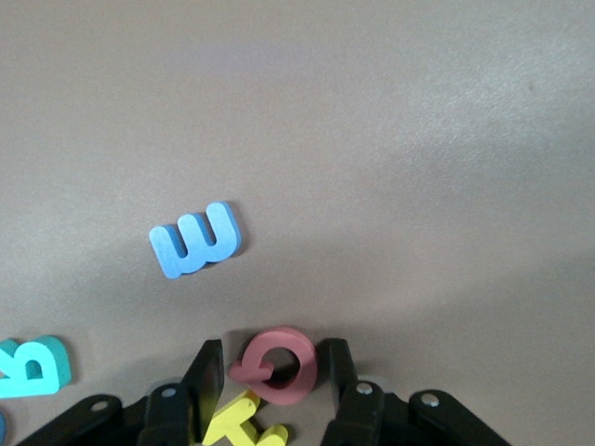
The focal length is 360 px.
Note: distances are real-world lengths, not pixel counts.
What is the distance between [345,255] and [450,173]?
0.055m

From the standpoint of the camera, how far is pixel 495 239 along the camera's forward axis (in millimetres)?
147

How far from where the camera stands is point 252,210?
0.157m

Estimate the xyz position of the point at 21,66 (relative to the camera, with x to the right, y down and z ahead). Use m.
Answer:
(-0.127, -0.073, 0.164)

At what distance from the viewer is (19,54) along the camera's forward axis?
0.163 meters

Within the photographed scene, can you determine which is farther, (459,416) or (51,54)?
(51,54)

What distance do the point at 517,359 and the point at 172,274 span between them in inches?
5.92

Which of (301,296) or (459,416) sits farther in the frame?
(301,296)

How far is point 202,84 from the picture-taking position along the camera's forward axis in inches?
6.13

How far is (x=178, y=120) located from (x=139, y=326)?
0.314 ft

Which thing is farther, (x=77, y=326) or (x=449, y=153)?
(x=77, y=326)

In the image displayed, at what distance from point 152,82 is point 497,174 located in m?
0.153

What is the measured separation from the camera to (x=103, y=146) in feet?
0.531

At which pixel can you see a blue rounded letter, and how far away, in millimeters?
(197, 240), 152 millimeters

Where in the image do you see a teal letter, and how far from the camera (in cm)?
(33, 366), 16.6 cm

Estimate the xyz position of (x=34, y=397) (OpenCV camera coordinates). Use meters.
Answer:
(-0.129, 0.084, 0.173)

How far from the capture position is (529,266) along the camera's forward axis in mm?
147

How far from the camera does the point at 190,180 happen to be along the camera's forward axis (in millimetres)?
159

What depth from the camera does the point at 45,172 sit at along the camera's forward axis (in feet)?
0.543
